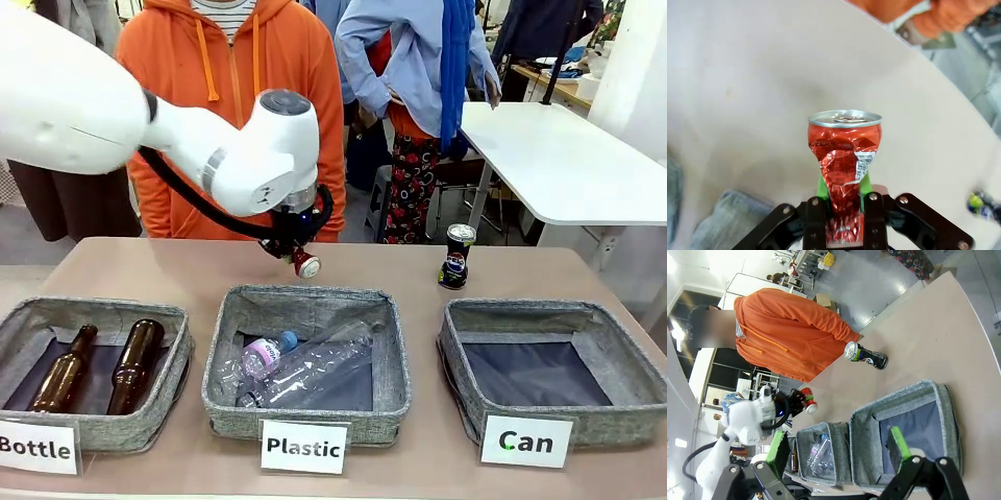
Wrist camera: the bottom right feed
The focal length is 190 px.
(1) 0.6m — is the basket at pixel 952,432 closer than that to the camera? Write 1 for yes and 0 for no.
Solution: 1
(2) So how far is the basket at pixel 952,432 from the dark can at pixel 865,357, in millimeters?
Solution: roughly 326mm
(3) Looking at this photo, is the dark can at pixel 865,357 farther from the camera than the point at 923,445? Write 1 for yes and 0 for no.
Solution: 1
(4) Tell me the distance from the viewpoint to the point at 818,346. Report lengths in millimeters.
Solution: Roughly 966mm from the viewpoint.
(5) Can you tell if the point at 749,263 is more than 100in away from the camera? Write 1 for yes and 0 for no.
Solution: 1
